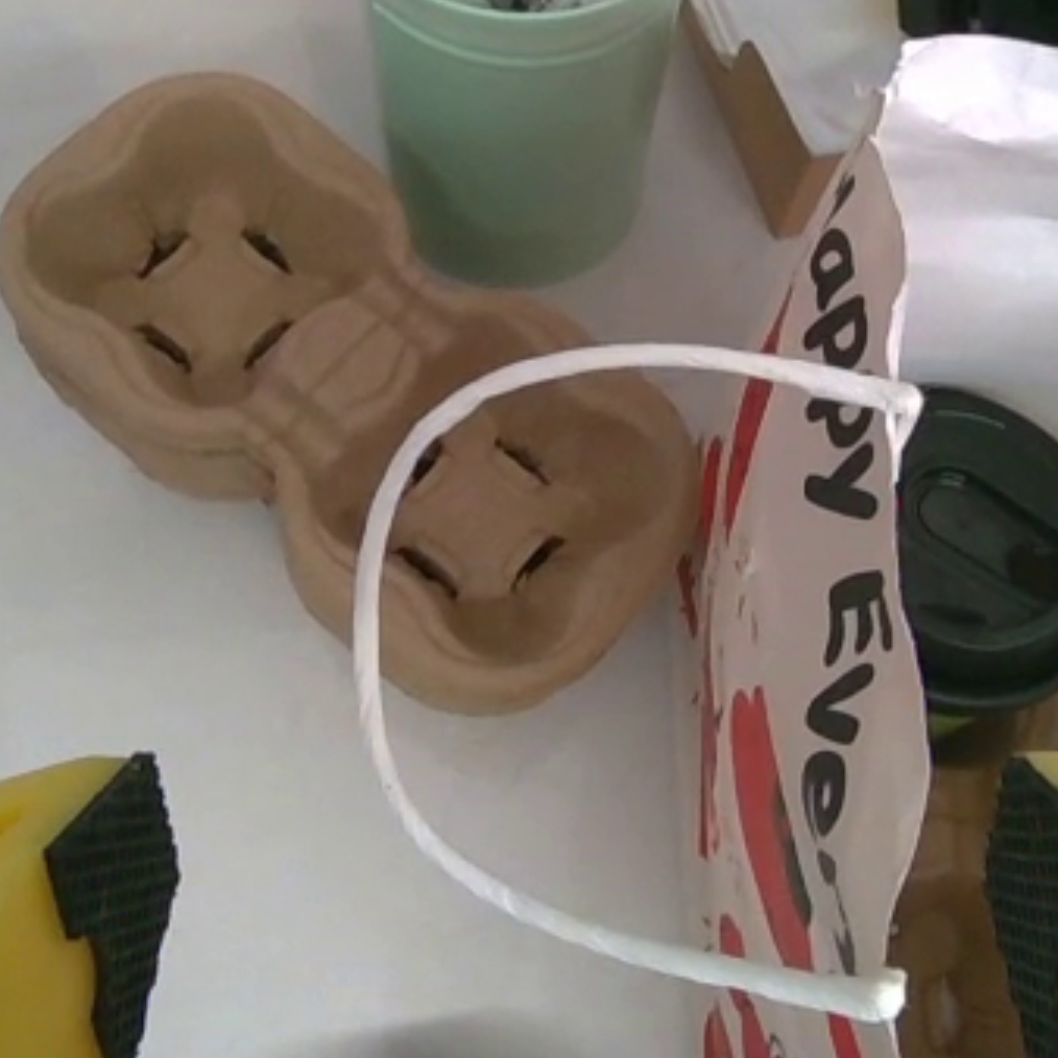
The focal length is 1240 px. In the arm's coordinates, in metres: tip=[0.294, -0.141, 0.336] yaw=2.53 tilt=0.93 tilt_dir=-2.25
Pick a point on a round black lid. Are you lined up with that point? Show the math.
Round black lid: pixel (1000, 543)
Spot straight below the gripper: (491, 952)
Error right in the picture ≈ 0.124 m
Error up in the picture ≈ 0.089 m
Picture right, in the arm's axes = (cos(yaw), sin(yaw)) = (cos(2.53), sin(2.53)) = (-0.819, 0.574)
Picture up, in the arm's axes = (-sin(yaw), cos(yaw)) = (-0.574, -0.819)
Move = error right × picture right + error up × picture up = 0.124 × (-0.819, 0.574) + 0.089 × (-0.574, -0.819) = (-0.153, -0.002) m
New position = tip + move = (0.294, -0.141) + (-0.153, -0.002) = (0.141, -0.143) m
Length of the move = √((-0.153)² + (-0.002)²) = 0.153 m
Lined up (within 0.02 m)? 0.153 ≥ 0.02, so no
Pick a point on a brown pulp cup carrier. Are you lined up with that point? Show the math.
Brown pulp cup carrier: pixel (339, 377)
Spot straight below the gripper: (491, 952)
Error right in the picture ≈ -0.047 m
Error up in the picture ≈ 0.144 m
Picture right, in the arm's axes = (cos(yaw), sin(yaw)) = (cos(2.53), sin(2.53)) = (-0.819, 0.574)
Picture up, in the arm's axes = (-sin(yaw), cos(yaw)) = (-0.574, -0.819)
Move = error right × picture right + error up × picture up = -0.047 × (-0.819, 0.574) + 0.144 × (-0.574, -0.819) = (-0.044, -0.145) m
New position = tip + move = (0.294, -0.141) + (-0.044, -0.145) = (0.250, -0.286) m
Length of the move = √((-0.044)² + (-0.145)²) = 0.152 m
Lined up (within 0.02 m)? 0.152 ≥ 0.02, so no
